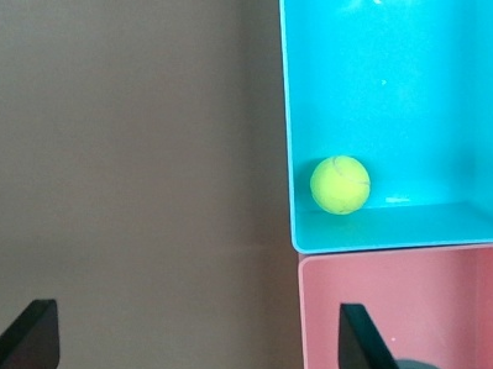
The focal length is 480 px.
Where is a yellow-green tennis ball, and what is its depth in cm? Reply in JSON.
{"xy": [339, 180], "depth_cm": 51.7}
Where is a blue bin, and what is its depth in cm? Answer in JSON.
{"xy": [410, 9], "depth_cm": 54.2}
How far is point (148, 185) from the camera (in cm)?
58.2
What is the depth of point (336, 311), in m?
0.603
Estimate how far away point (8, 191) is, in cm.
58.8
